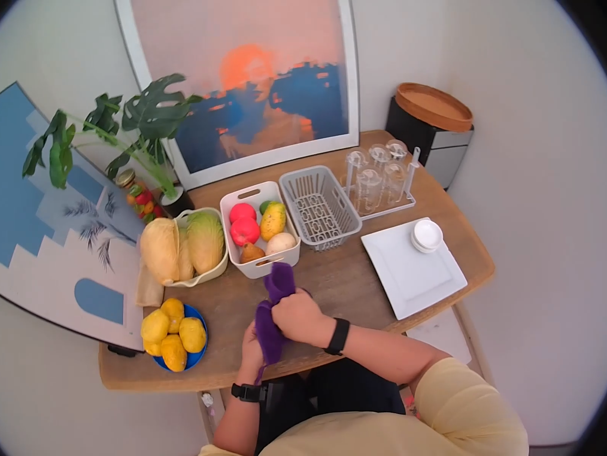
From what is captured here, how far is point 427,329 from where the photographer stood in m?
1.204

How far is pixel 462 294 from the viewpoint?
0.521m

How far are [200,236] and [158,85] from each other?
0.377m

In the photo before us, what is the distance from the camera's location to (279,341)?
0.397 meters

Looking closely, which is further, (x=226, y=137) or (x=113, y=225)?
(x=226, y=137)

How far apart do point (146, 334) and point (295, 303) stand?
36.3 centimetres

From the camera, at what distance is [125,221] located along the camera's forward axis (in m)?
0.610

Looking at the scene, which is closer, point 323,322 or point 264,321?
point 323,322

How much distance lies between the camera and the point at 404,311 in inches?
19.63

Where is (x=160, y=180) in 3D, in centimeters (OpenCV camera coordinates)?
(-47.1, -16.1, 65.5)

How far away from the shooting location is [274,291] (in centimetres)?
39.5

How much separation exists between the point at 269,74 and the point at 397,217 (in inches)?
23.64

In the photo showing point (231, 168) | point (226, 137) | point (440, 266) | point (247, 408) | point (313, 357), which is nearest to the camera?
point (247, 408)

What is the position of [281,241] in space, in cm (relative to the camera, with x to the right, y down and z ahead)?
(-5.4, 3.3, 56.3)

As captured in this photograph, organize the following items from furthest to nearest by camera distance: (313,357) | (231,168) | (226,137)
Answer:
(231,168), (226,137), (313,357)

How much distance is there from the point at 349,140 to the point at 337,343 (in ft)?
2.527

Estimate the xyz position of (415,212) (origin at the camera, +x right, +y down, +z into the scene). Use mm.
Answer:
(361, -51, 686)

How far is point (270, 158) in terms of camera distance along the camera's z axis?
84.0cm

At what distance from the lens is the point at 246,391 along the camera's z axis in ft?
1.125

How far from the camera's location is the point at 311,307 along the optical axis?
1.186 feet

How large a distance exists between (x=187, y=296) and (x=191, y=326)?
13.5 centimetres

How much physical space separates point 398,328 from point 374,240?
0.237 m

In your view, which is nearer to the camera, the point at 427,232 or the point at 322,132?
the point at 427,232
